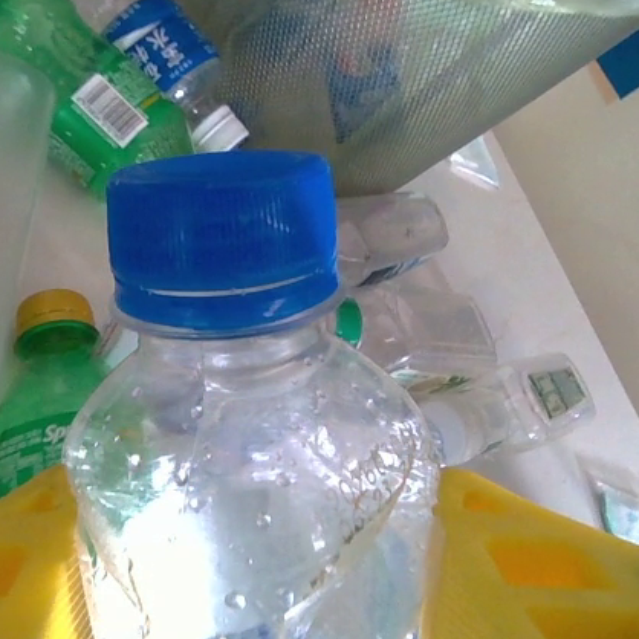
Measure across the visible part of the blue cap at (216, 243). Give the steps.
Actual size ≈ 2.8 cm
Endpoints: (109, 246), (336, 241)
Size in pixels = √((336 − 109)² + (246 − 241)²) = 227 px
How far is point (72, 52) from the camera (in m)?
0.27
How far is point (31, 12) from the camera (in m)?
0.26
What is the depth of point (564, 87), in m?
0.79
